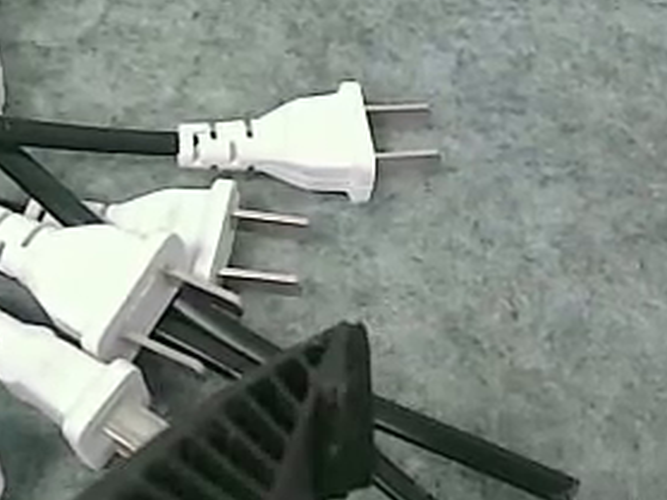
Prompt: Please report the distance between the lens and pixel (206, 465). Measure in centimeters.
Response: 10.3 cm.

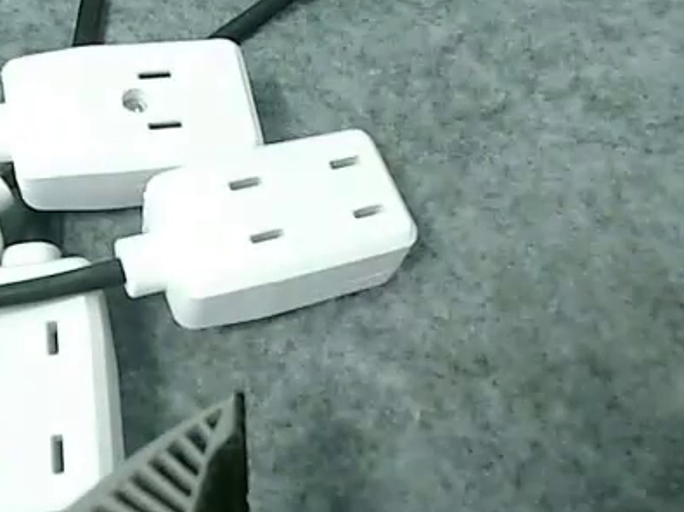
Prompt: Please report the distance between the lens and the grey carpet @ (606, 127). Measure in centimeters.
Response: 19.5 cm.

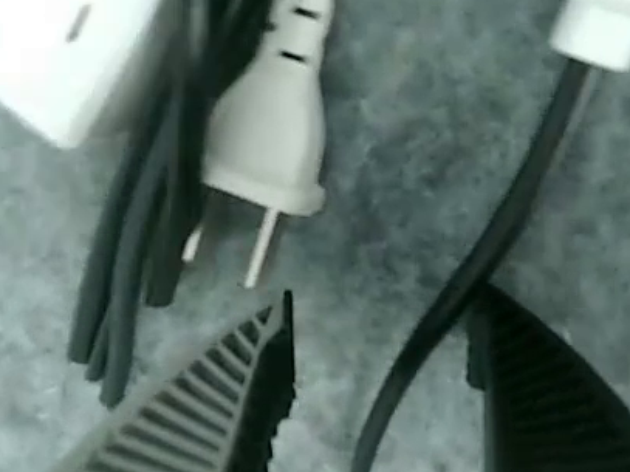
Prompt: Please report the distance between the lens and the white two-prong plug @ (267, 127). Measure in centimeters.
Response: 11.8 cm.

